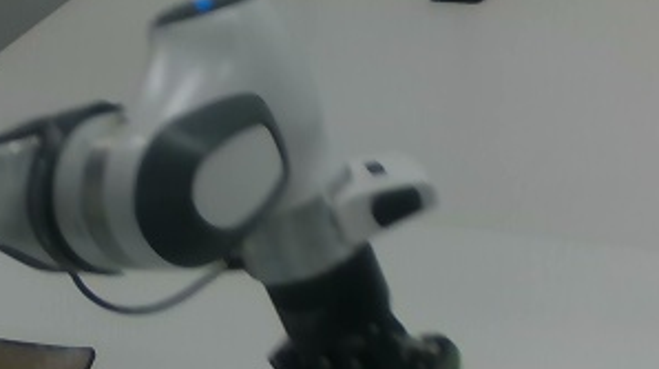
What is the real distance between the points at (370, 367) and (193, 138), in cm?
23.1
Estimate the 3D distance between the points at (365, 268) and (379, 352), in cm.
6.0
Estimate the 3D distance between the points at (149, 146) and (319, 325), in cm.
19.1
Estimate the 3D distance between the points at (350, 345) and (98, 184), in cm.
23.1
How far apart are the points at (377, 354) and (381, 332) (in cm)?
1.9
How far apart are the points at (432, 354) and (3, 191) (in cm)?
28.8
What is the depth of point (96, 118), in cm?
78.4
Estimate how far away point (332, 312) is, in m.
0.84
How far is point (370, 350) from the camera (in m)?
0.87
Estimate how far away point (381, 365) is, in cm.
87.6
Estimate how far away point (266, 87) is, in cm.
77.9
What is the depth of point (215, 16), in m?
0.76
